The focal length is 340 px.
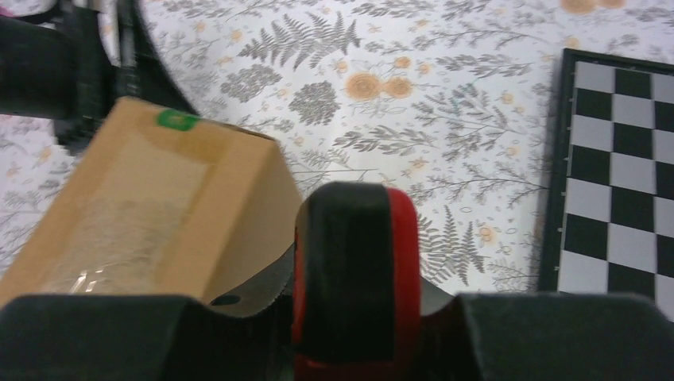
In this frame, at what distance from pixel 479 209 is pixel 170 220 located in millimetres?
274

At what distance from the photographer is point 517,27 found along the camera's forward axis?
0.418 m

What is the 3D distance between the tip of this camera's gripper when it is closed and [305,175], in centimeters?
22.2

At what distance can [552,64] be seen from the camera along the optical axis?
391 mm

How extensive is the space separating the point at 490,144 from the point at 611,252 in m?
0.143

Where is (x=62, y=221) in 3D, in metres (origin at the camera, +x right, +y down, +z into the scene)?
(-0.142, 0.014, 0.174)

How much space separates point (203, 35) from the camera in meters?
0.460

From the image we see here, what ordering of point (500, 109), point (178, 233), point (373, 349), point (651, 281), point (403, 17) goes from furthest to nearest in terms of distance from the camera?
point (403, 17)
point (500, 109)
point (651, 281)
point (178, 233)
point (373, 349)

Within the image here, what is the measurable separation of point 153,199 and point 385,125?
0.858 feet

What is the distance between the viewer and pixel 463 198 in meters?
0.340

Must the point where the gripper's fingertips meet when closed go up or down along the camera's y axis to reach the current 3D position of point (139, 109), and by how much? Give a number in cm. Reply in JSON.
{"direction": "up", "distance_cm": 6.8}

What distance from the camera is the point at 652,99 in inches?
13.40

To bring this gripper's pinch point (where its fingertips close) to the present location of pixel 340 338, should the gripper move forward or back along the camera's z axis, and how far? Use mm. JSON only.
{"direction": "back", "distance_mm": 91}

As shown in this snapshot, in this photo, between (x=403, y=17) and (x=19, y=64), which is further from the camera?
(x=403, y=17)

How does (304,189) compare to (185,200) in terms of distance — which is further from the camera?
(304,189)

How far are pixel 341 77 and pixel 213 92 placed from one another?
158 millimetres

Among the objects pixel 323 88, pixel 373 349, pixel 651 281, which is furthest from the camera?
pixel 323 88

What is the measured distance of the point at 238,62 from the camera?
436mm

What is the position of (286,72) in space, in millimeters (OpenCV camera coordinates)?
(-66, -150, 422)

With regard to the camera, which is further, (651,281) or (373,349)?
(651,281)

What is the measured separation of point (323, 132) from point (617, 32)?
0.366 metres

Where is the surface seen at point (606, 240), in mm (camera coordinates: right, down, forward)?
(229, 39, 292)

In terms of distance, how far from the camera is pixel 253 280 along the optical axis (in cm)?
9.2

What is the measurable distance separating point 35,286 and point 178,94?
0.154m

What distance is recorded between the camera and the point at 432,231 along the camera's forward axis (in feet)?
1.083

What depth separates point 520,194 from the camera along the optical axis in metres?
0.336

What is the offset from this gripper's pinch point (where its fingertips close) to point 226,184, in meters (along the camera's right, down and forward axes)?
(-0.060, -0.023, 0.033)
